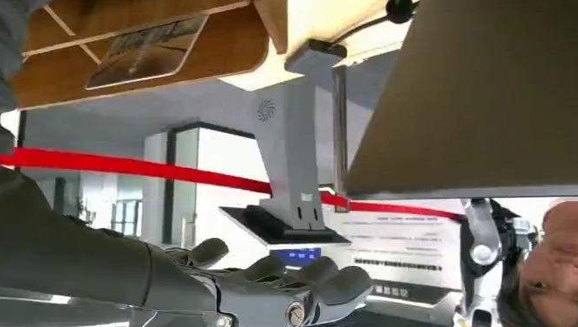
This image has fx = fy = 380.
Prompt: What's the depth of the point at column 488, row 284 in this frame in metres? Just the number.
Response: 1.58

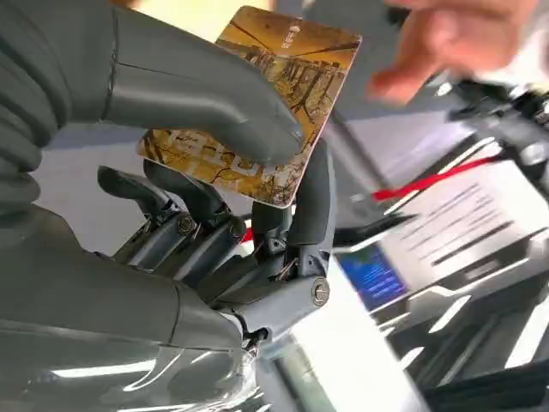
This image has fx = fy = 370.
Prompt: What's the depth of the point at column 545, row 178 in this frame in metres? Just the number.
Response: 1.51

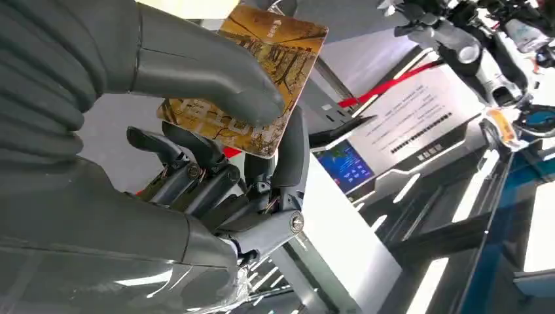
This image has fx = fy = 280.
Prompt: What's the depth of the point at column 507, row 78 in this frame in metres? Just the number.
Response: 1.54

